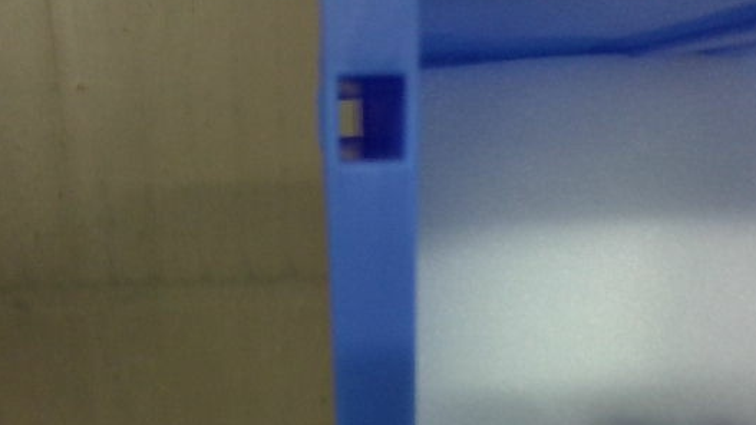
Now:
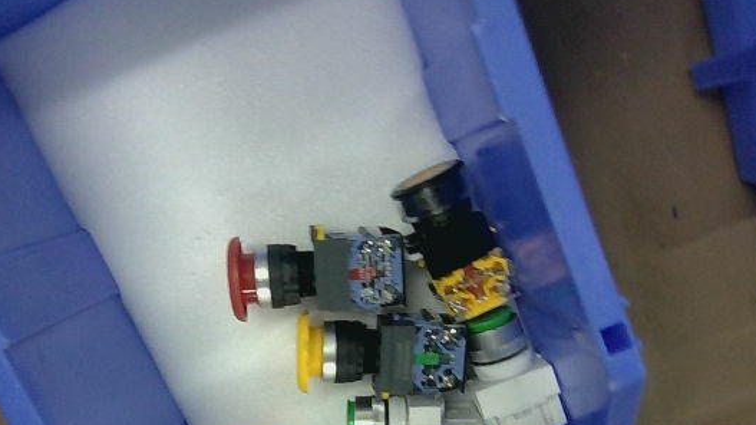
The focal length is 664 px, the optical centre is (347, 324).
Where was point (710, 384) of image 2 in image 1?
out of view
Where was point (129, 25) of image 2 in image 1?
out of view
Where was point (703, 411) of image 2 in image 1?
out of view
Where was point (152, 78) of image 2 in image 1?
out of view
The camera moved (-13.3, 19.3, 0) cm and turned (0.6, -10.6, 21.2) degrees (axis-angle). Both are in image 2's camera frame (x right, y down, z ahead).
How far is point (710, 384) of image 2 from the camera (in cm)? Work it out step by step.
In image 1: out of view, so can't triangulate
Estimated depth ≈ 36.3 cm
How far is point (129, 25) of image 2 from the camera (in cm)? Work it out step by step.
In image 1: out of view, so can't triangulate
Estimated depth ≈ 31.0 cm
